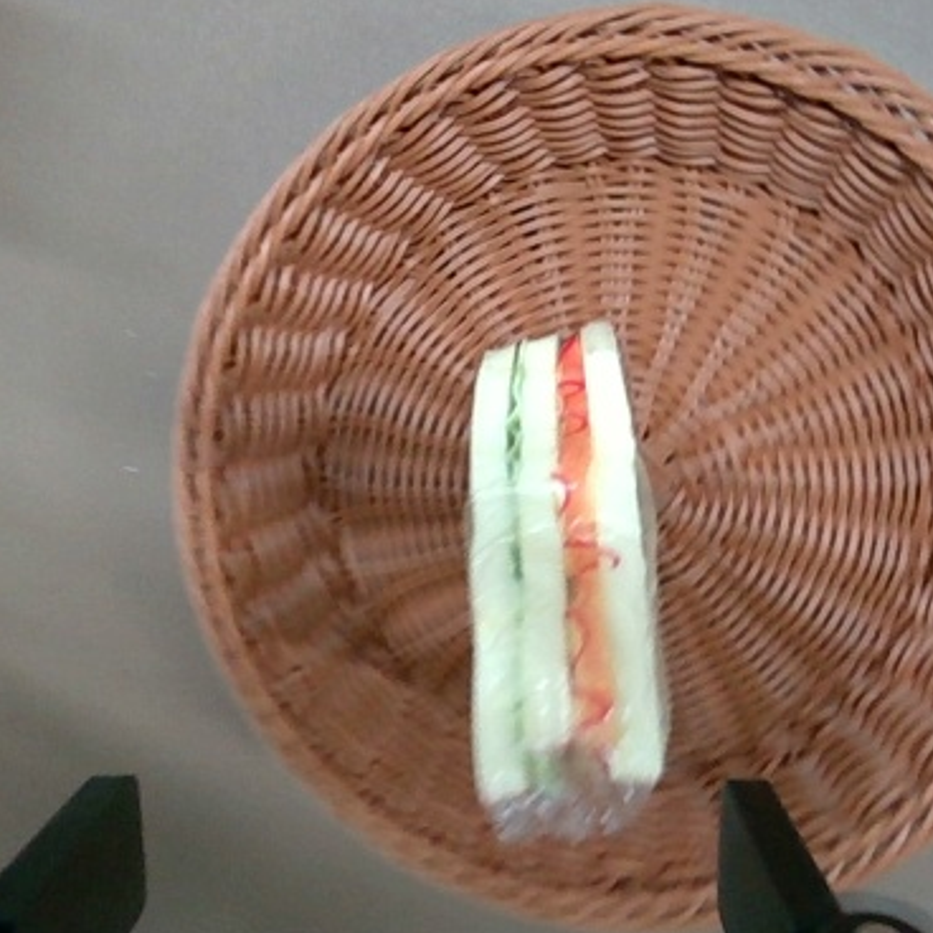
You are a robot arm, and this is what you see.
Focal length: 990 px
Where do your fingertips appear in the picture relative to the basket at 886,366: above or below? Below
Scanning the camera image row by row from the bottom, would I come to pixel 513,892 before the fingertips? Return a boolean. True
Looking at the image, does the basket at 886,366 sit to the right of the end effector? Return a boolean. True
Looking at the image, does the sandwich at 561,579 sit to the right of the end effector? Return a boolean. True
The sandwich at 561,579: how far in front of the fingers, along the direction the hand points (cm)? 11.3 cm
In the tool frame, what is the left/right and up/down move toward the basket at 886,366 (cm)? 13.9 cm right, then 6.2 cm up
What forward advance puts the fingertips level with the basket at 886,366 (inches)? 7.0 in
